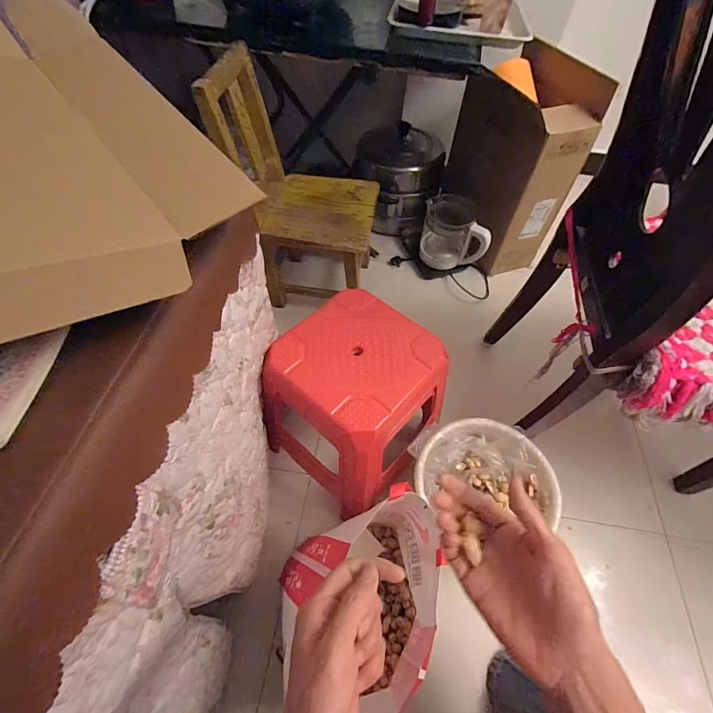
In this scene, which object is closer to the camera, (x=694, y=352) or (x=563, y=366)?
(x=694, y=352)

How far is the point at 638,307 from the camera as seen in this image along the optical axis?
1.811ft

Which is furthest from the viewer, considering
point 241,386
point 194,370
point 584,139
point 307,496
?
point 584,139

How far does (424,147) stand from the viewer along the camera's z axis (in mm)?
1289

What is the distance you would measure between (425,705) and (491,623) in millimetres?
583

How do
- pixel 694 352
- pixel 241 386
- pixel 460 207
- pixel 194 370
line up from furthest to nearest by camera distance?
pixel 460 207, pixel 694 352, pixel 241 386, pixel 194 370

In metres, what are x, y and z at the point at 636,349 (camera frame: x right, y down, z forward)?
(0.411, -0.010, 0.550)

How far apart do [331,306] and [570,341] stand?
1.423 feet

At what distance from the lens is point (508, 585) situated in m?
0.295

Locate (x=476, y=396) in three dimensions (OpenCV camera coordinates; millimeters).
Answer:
(389, 131, 1218)

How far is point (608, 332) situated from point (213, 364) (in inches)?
23.65

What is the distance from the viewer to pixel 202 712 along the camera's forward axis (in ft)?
1.908

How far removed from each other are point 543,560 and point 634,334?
1.374ft

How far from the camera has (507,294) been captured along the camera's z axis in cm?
125.8

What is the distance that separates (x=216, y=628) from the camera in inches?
24.38

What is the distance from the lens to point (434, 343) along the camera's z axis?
2.125 feet

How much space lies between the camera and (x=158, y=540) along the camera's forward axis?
1.077ft

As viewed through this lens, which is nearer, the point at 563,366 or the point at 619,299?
the point at 619,299

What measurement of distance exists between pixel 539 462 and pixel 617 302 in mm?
302

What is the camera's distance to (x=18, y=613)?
205 millimetres

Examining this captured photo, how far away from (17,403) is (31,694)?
0.537 ft

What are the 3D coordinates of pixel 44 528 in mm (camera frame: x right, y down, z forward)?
(-183, 101, 219)

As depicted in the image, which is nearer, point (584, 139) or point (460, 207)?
point (584, 139)
